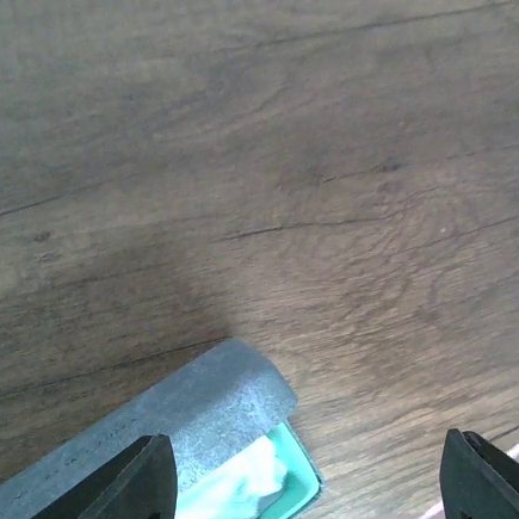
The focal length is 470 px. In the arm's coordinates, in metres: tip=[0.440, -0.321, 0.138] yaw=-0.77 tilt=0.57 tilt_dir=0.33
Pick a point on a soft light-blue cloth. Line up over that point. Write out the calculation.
Soft light-blue cloth: pixel (221, 506)
Where the gripper would land: (267, 417)
Error right in the image ≈ -0.007 m
Error up in the image ≈ -0.055 m
Image right, in the arm's axes = (cos(yaw), sin(yaw)) = (cos(-0.77), sin(-0.77)) = (0.718, -0.696)
Image up, in the arm's axes = (-sin(yaw), cos(yaw)) = (0.696, 0.718)
Move = error right × image right + error up × image up = -0.007 × (0.718, -0.696) + (-0.055) × (0.696, 0.718) = (-0.043, -0.035) m
Goal = tip + move = (0.440, -0.321) + (-0.043, -0.035) = (0.397, -0.356) m
Length of the move = √((-0.043)² + (-0.035)²) = 0.055 m
Lined up already (within 0.02 m)? 0.055 ≥ 0.02, so no
